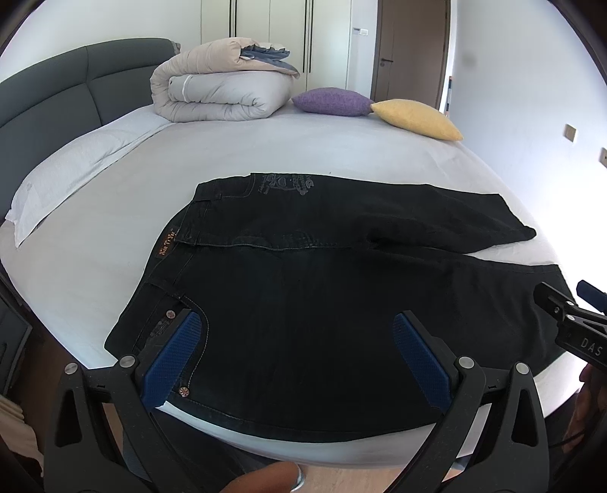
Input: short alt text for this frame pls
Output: Black trousers laid out on a bed
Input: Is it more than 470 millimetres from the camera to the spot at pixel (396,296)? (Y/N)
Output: N
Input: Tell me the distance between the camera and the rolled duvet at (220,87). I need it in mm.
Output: 699
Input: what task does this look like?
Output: Probably folding trousers
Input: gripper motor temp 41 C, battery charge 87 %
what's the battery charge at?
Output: Battery charge is at 87 %.
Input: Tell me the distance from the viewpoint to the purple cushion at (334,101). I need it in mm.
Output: 817
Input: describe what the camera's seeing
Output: A pair of black trousers lies flat on a white-sheeted bed in front of two gripper jaws with blue pads, with bedding and cushions further back.
